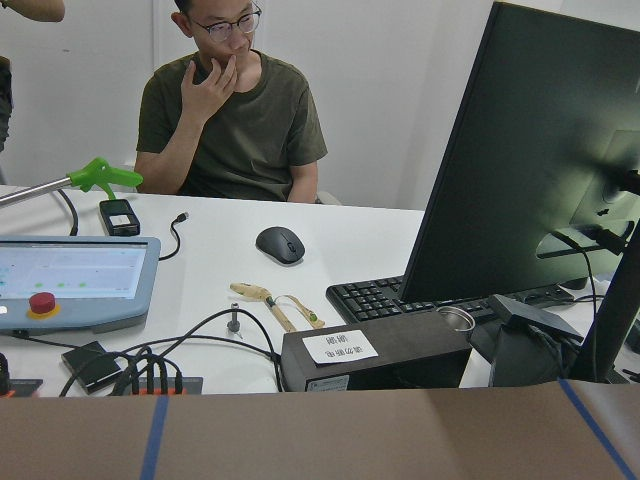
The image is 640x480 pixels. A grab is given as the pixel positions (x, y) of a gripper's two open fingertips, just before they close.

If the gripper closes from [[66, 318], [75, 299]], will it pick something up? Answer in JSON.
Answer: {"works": false, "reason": "misses"}

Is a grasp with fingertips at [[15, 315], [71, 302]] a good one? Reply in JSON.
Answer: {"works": true}

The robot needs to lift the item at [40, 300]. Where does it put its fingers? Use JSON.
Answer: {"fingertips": [[22, 301], [64, 317]]}

